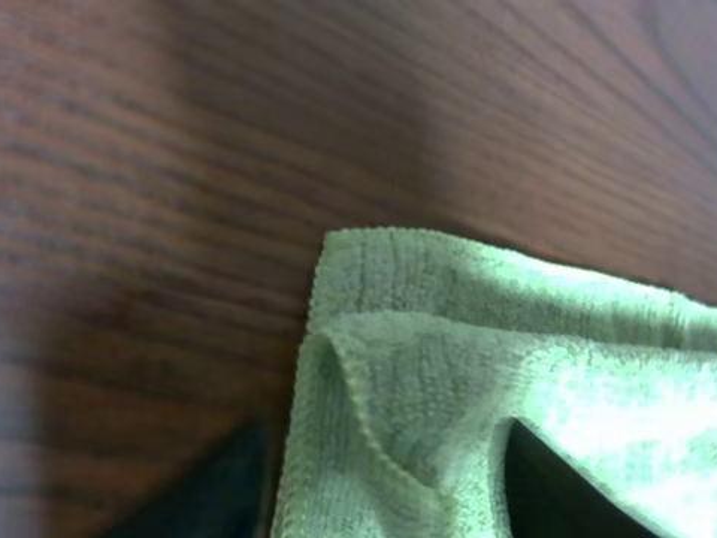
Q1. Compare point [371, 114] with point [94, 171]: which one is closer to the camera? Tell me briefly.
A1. Weighing point [371, 114] against point [94, 171] for camera distance, the nearer is point [94, 171].

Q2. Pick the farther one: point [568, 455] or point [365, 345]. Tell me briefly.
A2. Comparing how far point [568, 455] and point [365, 345] are from the camera, the farther is point [568, 455].

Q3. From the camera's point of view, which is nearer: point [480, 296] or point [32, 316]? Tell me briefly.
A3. Between point [32, 316] and point [480, 296], the nearer to the camera turns out to be point [32, 316].

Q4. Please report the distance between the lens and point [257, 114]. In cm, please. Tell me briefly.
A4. Point [257, 114] appears at a camera distance of 11.3 centimeters.

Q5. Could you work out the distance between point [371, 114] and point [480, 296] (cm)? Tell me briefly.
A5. The distance separating point [371, 114] and point [480, 296] is roughly 5.7 centimeters.

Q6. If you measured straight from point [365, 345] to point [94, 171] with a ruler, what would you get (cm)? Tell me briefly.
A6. Point [365, 345] and point [94, 171] are 6.5 centimeters apart.

